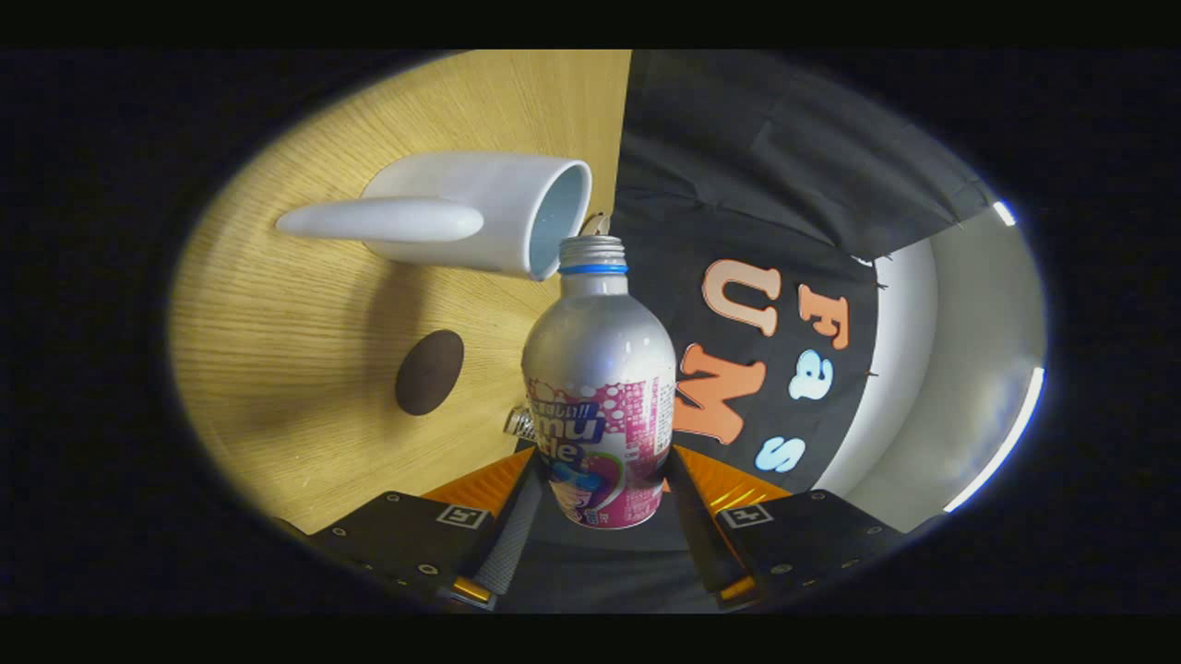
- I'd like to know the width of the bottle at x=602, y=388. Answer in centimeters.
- Just about 5.9 centimeters.
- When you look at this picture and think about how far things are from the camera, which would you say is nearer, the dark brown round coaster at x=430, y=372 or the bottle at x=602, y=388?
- Closer: the bottle
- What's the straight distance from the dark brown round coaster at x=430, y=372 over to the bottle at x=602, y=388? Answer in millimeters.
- My estimate is 240 millimeters.
